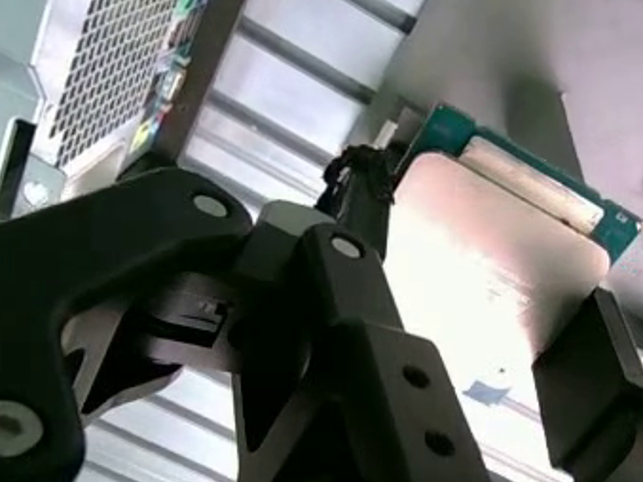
Of the surface at [224, 427] and the cpu near [505, 245], the camera is farther from the surface at [224, 427].
Of the surface at [177, 467] and the surface at [50, 274], the camera is farther from the surface at [177, 467].
Of the surface at [91, 120] and the surface at [606, 145], the camera is farther from the surface at [606, 145].
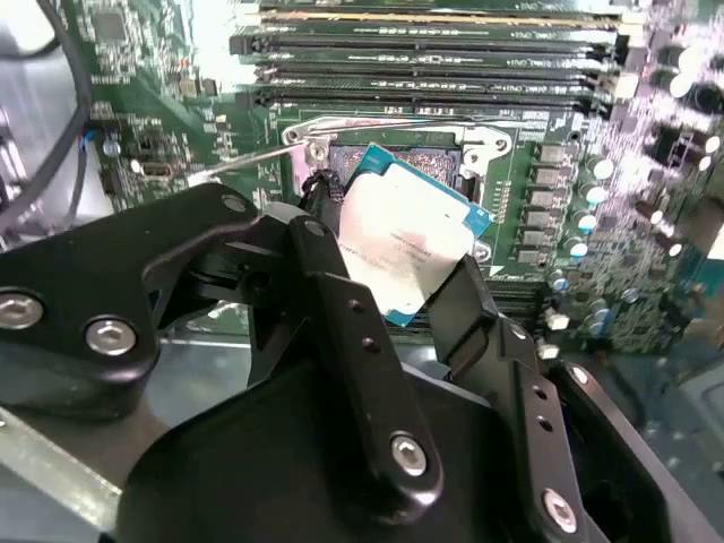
Of the cpu near [399, 244] and the surface at [534, 434], the camera is farther from the cpu near [399, 244].
Of the surface at [189, 326] and the surface at [609, 141], the camera is farther from the surface at [189, 326].
Of the surface at [120, 296] and the surface at [699, 379], the camera is farther from the surface at [699, 379].
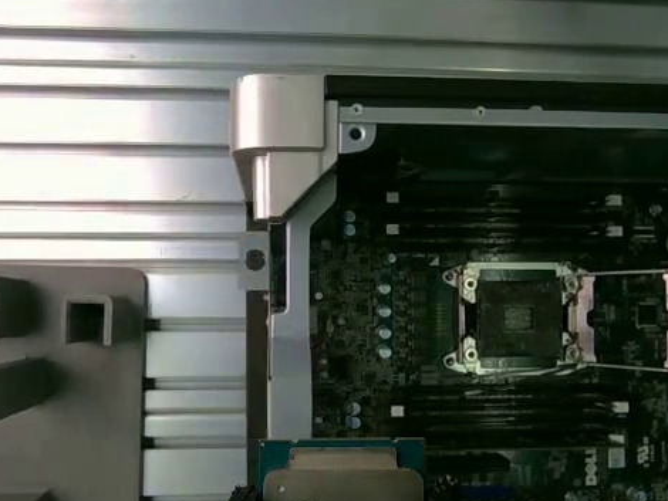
Of the surface at [614, 146] and the surface at [476, 355], the camera is farther from the surface at [476, 355].
